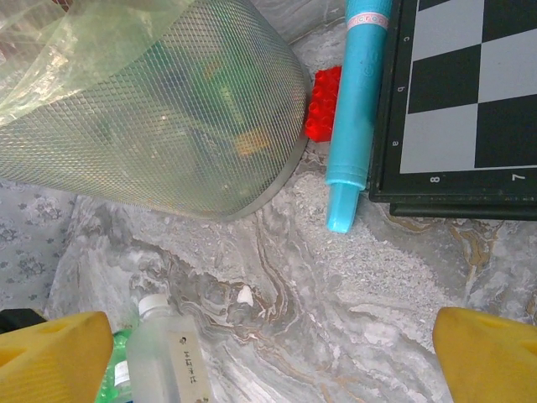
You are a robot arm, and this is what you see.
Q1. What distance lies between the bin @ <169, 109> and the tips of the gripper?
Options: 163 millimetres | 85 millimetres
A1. 163 millimetres

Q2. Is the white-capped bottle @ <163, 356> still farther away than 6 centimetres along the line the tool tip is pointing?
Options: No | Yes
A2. Yes

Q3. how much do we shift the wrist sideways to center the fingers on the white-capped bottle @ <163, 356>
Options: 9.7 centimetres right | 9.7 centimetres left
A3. 9.7 centimetres left

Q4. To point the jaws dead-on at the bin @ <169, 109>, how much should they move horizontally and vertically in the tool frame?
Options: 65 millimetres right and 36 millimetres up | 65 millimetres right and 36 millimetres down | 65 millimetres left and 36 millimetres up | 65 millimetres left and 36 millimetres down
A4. 65 millimetres left and 36 millimetres up

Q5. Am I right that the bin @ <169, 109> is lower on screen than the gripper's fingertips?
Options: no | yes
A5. no

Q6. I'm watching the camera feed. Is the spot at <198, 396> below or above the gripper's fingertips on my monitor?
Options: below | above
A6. below

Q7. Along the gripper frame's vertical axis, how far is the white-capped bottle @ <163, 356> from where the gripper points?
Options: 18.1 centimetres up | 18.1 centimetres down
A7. 18.1 centimetres down

